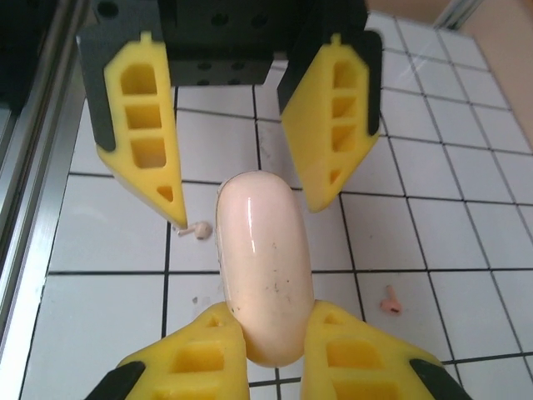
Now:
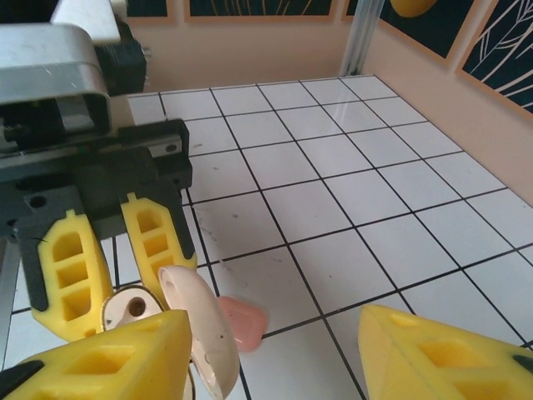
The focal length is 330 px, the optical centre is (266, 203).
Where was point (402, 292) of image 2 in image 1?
[430, 273]
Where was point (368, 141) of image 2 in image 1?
[445, 112]
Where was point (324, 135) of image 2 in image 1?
[404, 90]
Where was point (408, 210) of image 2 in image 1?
[460, 197]
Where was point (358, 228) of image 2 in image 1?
[409, 199]
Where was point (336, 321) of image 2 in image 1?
[364, 279]
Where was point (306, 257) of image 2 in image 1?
[354, 211]
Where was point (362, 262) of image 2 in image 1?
[403, 233]
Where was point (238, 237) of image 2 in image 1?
[295, 169]
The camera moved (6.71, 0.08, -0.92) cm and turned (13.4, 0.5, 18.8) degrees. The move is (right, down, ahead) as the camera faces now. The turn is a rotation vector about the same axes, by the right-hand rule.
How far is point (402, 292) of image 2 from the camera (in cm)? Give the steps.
In image 1: (430, 273)
Lens distortion: small
Corrected for the turn = (430, 273) rotated by (-13.4, -0.5, -18.8) degrees = (464, 296)
Shift in x = 464 - 402 = 62 px
Pixels from centre = 464 - 266 = 198 px
Depth = (focal length * move right - pixels from centre * move ahead) / shift = (330 * 6.71 - 198 * (-0.92)) / 62 = (2214.3 - (-182.16)) / 62 = 2396.46 / 62 = 38.7 cm
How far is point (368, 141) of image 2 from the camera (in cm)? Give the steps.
In image 1: (445, 112)
Lens distortion: small
Corrected for the turn = (445, 112) rotated by (-13.4, -0.5, -18.8) degrees = (407, 142)
Shift in x = 407 - 368 = 39 px
Pixels from centre = 407 - 266 = 141 px
Depth = (focal length * move right - pixels from centre * move ahead) / shift = (330 * 6.71 - 141 * (-0.92)) / 39 = (2214.3 - (-129.72)) / 39 = 2344.02 / 39 = 60.1 cm
